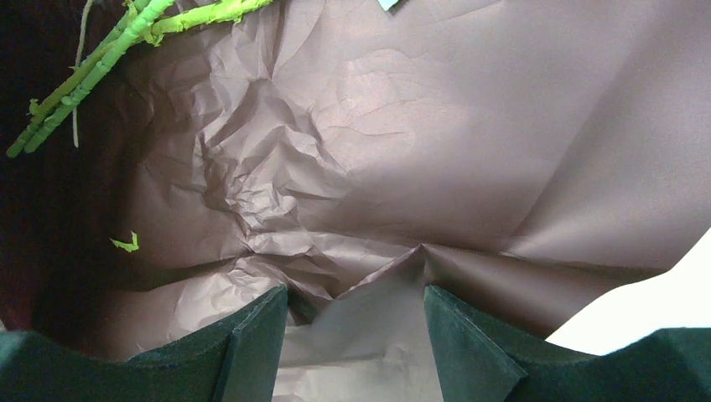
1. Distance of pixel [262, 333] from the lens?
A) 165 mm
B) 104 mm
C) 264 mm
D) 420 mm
B
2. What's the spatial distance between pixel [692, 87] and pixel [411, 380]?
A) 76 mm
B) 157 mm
B
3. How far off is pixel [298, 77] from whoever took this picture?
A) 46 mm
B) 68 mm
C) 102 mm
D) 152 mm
D
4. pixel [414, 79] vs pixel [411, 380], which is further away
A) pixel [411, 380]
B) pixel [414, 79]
A
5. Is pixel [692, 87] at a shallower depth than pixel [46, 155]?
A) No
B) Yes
B
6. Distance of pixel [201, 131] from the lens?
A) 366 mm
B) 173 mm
B
